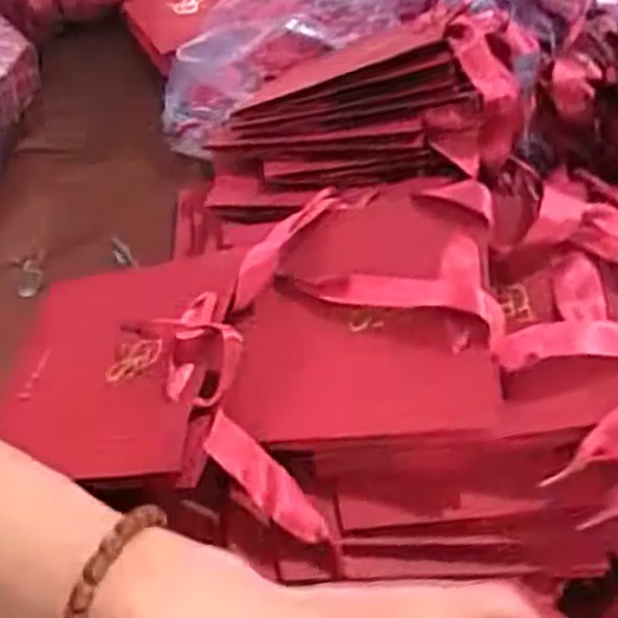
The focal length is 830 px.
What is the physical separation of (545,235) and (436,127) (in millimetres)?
130

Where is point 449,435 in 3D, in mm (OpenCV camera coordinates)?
(57, 52, 364)

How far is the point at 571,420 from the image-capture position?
0.355 meters

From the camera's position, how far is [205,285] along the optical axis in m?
0.433

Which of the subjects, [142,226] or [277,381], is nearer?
[277,381]

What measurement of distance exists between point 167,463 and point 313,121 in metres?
0.239

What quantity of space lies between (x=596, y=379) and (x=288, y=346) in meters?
0.135

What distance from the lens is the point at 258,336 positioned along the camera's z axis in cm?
41.2

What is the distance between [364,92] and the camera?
0.489 metres

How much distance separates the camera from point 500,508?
1.201ft

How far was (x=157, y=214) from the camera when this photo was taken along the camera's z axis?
54.5cm

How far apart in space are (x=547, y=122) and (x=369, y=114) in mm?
176

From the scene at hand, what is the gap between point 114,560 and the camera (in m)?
0.286

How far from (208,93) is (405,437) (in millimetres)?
341

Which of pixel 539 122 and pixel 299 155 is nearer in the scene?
pixel 299 155

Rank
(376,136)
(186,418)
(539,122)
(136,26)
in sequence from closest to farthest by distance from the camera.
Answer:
(186,418)
(376,136)
(539,122)
(136,26)

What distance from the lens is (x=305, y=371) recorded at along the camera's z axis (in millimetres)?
396

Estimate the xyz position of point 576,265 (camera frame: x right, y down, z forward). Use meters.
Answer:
(0.120, -0.021, 0.397)

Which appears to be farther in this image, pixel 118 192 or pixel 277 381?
pixel 118 192

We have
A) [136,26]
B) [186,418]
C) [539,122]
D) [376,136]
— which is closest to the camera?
[186,418]

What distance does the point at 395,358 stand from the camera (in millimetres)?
383

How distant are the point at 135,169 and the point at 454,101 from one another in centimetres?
21.7

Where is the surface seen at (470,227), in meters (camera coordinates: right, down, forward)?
(0.077, -0.040, 0.413)
